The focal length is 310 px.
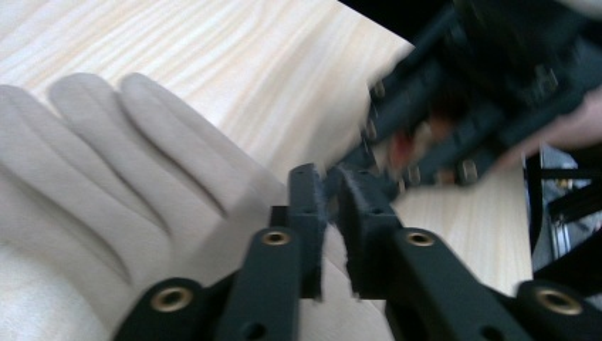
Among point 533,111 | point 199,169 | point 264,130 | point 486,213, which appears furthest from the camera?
point 486,213

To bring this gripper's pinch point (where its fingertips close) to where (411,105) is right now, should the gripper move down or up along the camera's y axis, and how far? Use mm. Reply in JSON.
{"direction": "up", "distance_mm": 41}

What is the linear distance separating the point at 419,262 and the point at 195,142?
0.145 metres

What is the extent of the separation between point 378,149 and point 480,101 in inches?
2.04

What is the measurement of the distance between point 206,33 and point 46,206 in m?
0.157

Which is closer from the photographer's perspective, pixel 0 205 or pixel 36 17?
pixel 0 205

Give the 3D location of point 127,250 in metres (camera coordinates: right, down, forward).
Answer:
(-0.077, 0.036, 0.136)

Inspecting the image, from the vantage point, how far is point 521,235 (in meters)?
0.224

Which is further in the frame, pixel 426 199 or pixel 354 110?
pixel 354 110

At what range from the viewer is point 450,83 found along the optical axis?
0.156 meters

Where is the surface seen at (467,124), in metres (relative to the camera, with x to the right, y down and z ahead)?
(0.075, -0.021, 0.139)

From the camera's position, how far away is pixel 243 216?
163 mm

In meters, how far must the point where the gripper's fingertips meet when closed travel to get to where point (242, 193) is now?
0.070

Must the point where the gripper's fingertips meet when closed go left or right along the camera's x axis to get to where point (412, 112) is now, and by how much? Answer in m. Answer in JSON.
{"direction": "right", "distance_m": 0.049}

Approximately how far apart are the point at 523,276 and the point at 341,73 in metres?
0.199

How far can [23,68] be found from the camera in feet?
0.543

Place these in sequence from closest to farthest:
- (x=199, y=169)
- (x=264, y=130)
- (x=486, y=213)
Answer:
(x=199, y=169) < (x=264, y=130) < (x=486, y=213)

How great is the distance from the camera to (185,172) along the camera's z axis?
6.52 inches

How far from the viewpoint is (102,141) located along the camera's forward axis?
159mm

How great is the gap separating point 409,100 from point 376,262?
0.107 metres

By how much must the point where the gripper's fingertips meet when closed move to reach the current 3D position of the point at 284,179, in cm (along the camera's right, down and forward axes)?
(-1.9, -0.2, 7.1)

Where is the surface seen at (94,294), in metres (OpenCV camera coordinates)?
(-0.084, 0.050, 0.124)

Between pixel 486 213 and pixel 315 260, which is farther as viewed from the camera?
pixel 486 213

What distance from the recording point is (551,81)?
0.126 m

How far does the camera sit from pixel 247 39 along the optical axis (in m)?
0.243

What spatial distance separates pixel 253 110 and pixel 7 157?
126mm

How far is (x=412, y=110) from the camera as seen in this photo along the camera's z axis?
16.0 cm
